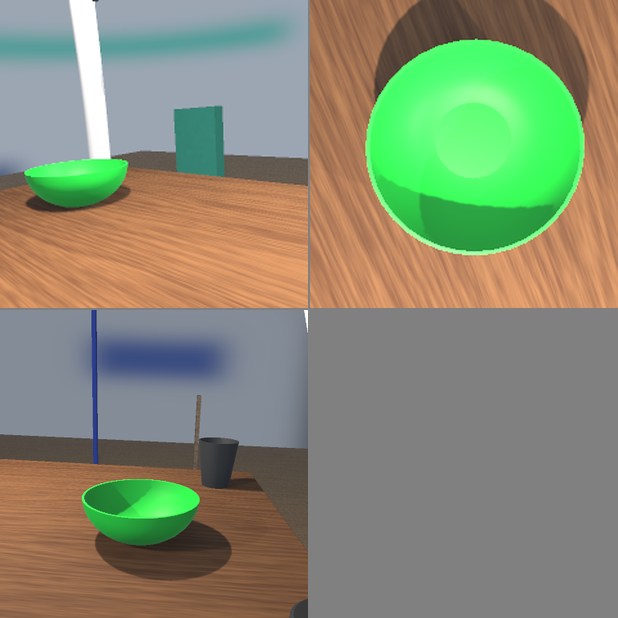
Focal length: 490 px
| distance camera to the surface at <561, 196> (centimetres) | 40 |
| the bowl located at <475, 147> distance to camera (centimetres) | 44 |
| depth of the surface at <440, 81> (centimetres) | 41 |
| the surface at <501, 151> distance from lens (centimetres) | 44 |
| the surface at <576, 154> depth value (centimetres) | 39 |
